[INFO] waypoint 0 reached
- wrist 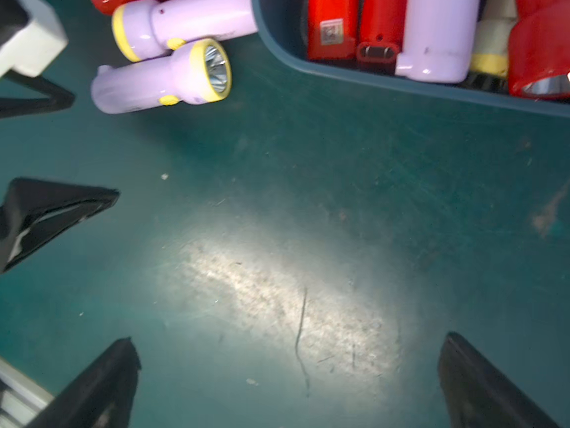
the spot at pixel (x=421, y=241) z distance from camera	26.1 centimetres
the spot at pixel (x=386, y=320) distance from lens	27.6 centimetres
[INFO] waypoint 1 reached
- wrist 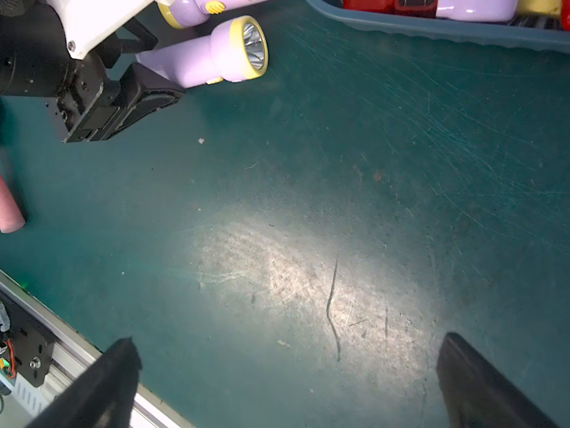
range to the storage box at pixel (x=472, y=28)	17.2 centimetres
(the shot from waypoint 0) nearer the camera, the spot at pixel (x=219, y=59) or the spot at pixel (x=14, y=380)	the spot at pixel (x=219, y=59)
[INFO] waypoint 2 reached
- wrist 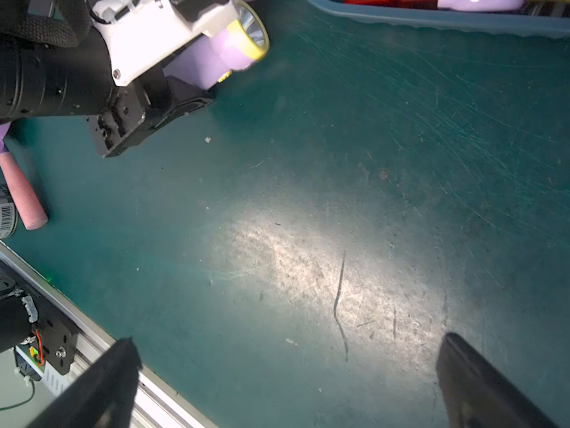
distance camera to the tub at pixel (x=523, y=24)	15.2 centimetres
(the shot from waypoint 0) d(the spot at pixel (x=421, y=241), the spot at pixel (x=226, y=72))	19.8 centimetres
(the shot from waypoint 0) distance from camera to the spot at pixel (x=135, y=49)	26.0 centimetres
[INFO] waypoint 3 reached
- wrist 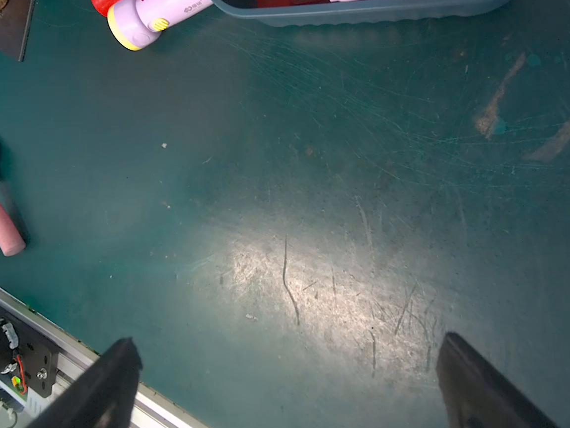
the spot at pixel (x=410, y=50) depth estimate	25.3 centimetres
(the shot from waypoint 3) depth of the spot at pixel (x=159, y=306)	38.4 centimetres
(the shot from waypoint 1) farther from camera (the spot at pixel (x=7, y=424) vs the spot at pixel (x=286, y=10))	the spot at pixel (x=7, y=424)
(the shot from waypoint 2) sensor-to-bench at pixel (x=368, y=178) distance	26.1 centimetres
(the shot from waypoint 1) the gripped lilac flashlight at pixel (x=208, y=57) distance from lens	25.9 centimetres
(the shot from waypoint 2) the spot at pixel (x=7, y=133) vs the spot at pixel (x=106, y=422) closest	the spot at pixel (x=106, y=422)
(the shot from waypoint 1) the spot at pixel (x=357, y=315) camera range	28.6 centimetres
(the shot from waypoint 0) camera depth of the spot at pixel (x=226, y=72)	26.3 centimetres
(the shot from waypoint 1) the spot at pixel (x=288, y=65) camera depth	27.7 centimetres
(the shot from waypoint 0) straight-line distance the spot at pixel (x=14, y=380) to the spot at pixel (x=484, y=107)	53.3 centimetres
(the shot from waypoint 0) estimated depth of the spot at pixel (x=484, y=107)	23.6 centimetres
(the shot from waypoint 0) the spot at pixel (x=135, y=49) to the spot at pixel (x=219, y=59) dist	7.1 centimetres
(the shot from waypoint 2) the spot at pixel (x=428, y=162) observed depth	24.1 centimetres
